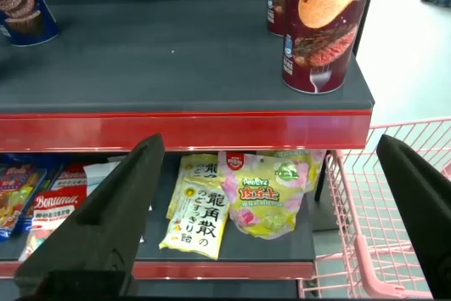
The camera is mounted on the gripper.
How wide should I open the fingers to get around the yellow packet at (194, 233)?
Best guess: 118 millimeters.
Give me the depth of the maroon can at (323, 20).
Roughly 227 millimeters.
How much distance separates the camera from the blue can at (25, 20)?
The camera is 358 millimeters from the blue can at (25, 20).
